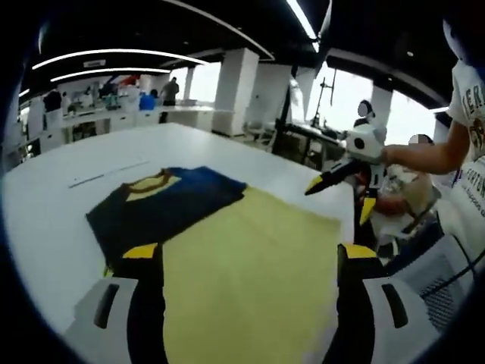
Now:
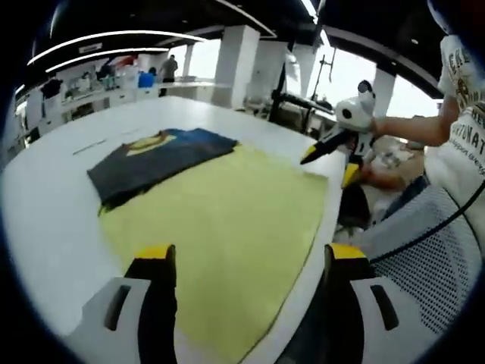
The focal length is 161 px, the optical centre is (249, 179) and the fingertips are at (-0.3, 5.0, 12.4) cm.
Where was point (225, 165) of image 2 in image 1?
[236, 217]
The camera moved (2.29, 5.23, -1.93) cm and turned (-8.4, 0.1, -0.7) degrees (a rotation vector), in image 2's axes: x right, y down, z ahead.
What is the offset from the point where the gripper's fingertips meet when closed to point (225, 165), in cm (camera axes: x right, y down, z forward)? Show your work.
Match in image 1: (236, 217)
Lens distortion: small
Corrected for the turn = (236, 217) rotated by (8.4, -0.1, 0.7) degrees = (236, 193)
Shift in y = 193 − 165 = 28 px
Pixels from centre = 193 − 179 = 14 px
Depth = (focal length × move down − pixels from centre × move ahead) / shift = (161 × 5.23 − 14 × (-1.93)) / 28 = (842.03 − (-27.02)) / 28 = 869.05 / 28 = 31.0 cm
Right of the camera = (x − centre x) × depth / focal length = (225 − 249) × 31.0 / 161 = -4.6 cm
Down from the camera = (y − centre y) × depth / focal length = (165 − 179) × 31.0 / 161 = -2.7 cm
Offset = (right, down, depth) − fingertips = (-4.6, -2.7, 31.0) − (-0.3, 5.0, 12.4) = (-4.3, -7.7, 18.6) cm
Would the fingertips close on that exact spot? no
